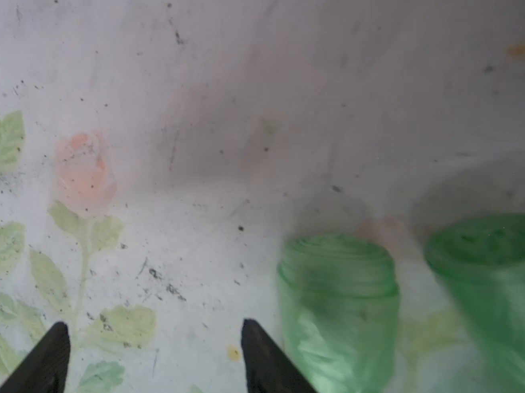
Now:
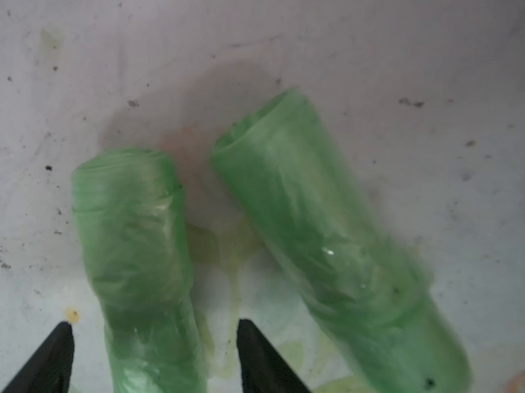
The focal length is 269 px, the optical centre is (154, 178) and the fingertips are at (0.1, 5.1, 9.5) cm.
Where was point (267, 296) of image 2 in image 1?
[448, 391]
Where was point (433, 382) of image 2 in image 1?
out of view
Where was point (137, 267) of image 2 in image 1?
[349, 349]
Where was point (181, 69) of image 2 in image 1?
[396, 167]
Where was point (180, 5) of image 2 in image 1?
[408, 111]
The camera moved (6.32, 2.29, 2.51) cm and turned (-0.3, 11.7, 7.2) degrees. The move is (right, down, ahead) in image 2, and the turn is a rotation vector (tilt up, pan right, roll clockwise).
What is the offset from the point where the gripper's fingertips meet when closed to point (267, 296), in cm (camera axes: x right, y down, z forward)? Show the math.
Same point in image 1: (448, 391)
Lens distortion: small
Without the rotation = (448, 391) rotated by (0.3, -11.7, -7.2) degrees = (366, 323)
Disparity in x = 366 − 267 = 99 px
Pixels from centre = 366 − 154 = 212 px
Depth = (focal length × move right − pixels from centre × move ahead) / disparity = (269 × 6.32 − 212 × 2.51) / 99 = (1700.08 − 532.12) / 99 = 1167.96 / 99 = 11.8 cm
Right of the camera ≈ 5.0 cm
Down from the camera ≈ 4.8 cm
From the fingertips = (right, down, depth) − fingertips = (5.0, 4.8, 11.8) − (0.1, 5.1, 9.5) = (4.9, -0.3, 2.3) cm
If I closed now, would that point be between the fingertips? no
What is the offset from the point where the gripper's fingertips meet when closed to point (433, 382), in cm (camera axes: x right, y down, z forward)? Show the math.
Same point in image 1: out of view, so can't triangulate
Estimated depth ≈ 8.0 cm
Right of the camera ≈ 8.4 cm
Down from the camera ≈ 5.6 cm
From the fingertips = (right, down, depth) − fingertips = (8.4, 5.6, 8.0) − (0.1, 5.1, 9.5) = (8.3, 0.5, -1.5) cm
If I closed now, would that point be between the fingertips? no
